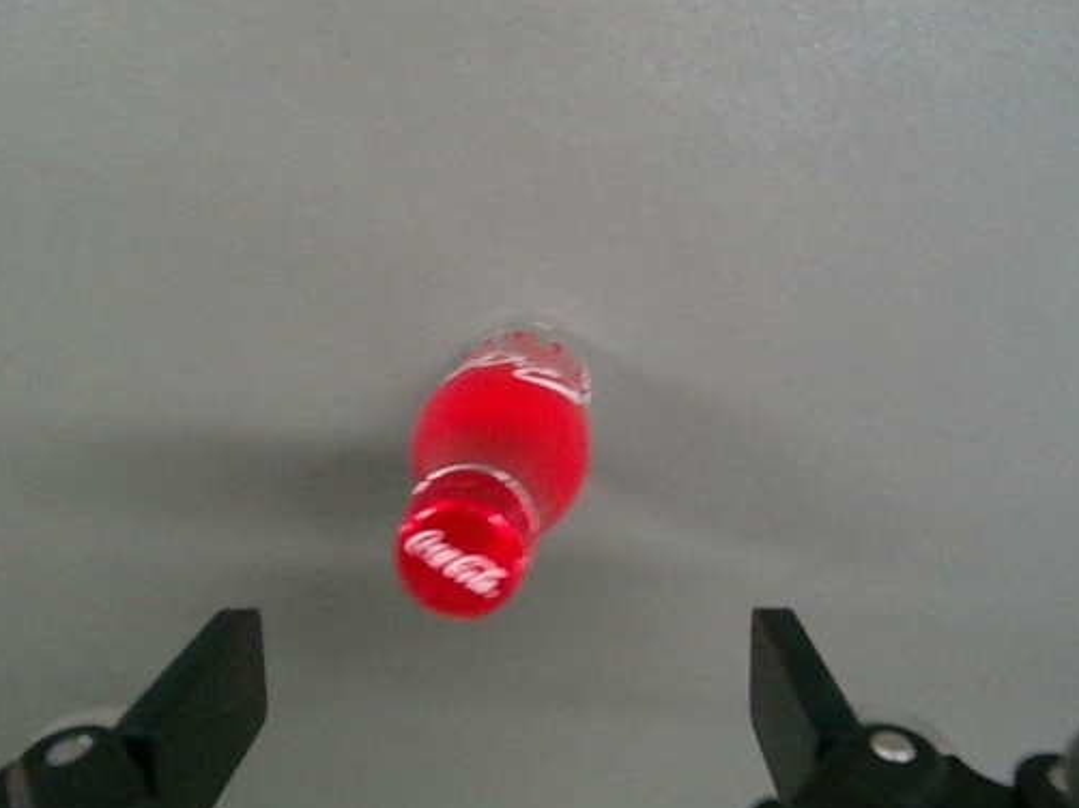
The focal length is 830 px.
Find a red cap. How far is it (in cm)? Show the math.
Pixel: (465, 538)
Edge pixels: (466, 467), (466, 615)
Apparent span = 615 - 467 = 148 px
Actual span ≈ 2.8 cm
Distance = focal length · actual span / apparent span = 830 · 2.8 / 148 = 15.7 cm
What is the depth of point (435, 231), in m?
0.331
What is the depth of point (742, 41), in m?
0.318
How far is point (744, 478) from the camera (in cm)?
34.2
